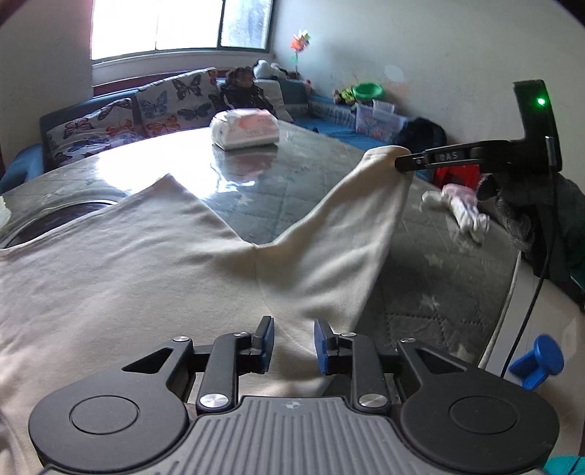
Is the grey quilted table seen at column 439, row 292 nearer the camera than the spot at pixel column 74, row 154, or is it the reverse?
the grey quilted table seen at column 439, row 292
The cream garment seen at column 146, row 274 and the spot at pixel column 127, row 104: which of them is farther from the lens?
the spot at pixel column 127, row 104
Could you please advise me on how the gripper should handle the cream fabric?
Pinch it gently by an edge and lift it slowly so that it doesn't snag or drag other things along.
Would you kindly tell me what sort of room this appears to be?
It looks like an indoor living area with a window, pale walls and patterned cushions along the back.
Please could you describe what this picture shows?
A black robotic gripper on the right holds up a corner of a cream cloth spread over a dark grey surface, with another gripper in the foreground and cushions and a window behind.
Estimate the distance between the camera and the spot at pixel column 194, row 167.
39.9 cm
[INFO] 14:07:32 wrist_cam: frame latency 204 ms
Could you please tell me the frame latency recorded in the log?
The recorded frame latency is 204 ms.
